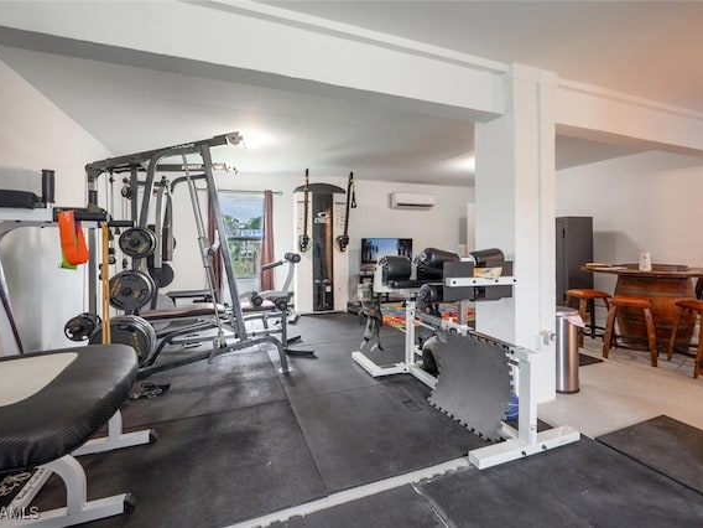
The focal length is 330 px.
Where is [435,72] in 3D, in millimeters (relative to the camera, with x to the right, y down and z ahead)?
(546, -1249, 2186)

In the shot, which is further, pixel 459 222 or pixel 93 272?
pixel 459 222

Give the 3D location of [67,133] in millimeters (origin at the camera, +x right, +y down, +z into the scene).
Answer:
(-2666, -1226, 3126)

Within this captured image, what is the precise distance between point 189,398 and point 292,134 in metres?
2.81

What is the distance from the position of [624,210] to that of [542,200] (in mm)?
3702

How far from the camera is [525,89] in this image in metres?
2.36

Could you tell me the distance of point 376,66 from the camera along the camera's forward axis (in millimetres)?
2028

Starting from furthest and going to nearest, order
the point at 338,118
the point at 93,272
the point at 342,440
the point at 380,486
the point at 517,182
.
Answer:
the point at 338,118 > the point at 93,272 > the point at 517,182 > the point at 342,440 > the point at 380,486

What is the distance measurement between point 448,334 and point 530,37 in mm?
1935

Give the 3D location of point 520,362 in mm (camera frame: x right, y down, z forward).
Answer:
(914, 533, 1813)

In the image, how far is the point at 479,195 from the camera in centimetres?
261

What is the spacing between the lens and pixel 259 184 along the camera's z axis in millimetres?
5931

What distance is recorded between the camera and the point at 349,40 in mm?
1970

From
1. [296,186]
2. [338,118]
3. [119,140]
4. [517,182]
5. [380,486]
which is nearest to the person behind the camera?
[380,486]

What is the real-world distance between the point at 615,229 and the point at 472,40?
4476 mm

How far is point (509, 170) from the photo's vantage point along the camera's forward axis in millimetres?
2338

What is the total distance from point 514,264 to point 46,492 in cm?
286

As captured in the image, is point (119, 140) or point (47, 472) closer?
point (47, 472)

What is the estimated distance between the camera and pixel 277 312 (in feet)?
12.1

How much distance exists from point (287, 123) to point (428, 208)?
4.20 metres

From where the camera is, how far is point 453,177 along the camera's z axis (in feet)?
20.6

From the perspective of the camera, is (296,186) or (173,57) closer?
(173,57)

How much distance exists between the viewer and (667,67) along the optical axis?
93.6 inches
